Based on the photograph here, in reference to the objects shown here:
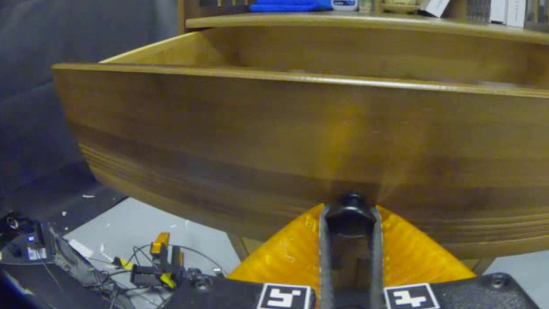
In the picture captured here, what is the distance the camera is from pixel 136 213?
0.731m

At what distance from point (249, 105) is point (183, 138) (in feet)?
0.179

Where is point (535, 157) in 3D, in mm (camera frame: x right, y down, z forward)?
(115, 10, 90)

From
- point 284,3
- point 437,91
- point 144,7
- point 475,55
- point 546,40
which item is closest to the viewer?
point 437,91

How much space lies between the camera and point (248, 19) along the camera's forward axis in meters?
0.316

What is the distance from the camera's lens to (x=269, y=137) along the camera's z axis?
0.133 metres

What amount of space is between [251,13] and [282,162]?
15.07 inches

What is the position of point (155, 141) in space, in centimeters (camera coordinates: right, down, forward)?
(-7.6, -0.5, 17.0)

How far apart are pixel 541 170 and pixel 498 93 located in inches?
2.32

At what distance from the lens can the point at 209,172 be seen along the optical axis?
6.51 inches

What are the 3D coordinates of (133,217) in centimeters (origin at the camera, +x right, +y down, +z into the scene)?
(-40.8, 22.4, 71.2)

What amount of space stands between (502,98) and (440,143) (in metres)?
0.034

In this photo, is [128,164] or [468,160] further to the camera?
[128,164]

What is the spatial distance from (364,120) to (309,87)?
0.027 metres

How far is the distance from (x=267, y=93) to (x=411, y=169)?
0.241ft

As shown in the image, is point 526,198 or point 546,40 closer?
point 526,198

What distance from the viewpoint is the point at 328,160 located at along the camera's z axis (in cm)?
12.9

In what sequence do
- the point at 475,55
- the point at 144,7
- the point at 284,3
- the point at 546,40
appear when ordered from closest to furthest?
1. the point at 546,40
2. the point at 475,55
3. the point at 284,3
4. the point at 144,7

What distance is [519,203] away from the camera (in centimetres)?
10.8

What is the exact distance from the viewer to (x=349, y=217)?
0.413 feet

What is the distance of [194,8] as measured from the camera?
34.6 cm

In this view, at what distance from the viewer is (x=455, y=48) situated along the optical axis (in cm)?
30.8
